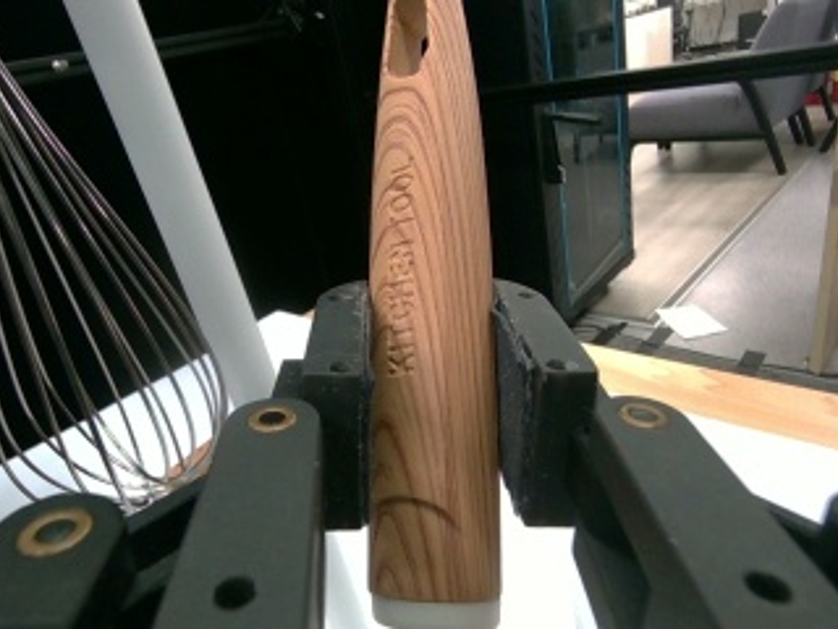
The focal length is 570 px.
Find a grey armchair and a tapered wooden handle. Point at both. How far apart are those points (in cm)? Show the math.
Grey armchair: at (724, 111), depth ≈ 270.0 cm
Tapered wooden handle: at (436, 486), depth ≈ 8.8 cm
Difference in the image plane ≈ 186.3 cm
Depth difference = 270.0 − 8.8 = 261.2 cm
Total distance = √(difference in the image plane² + depth difference²) = √(186.3² + 261.2²) = 320.8 cm
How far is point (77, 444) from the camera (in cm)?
50.9
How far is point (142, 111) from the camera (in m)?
0.17
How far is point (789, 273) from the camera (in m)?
1.82
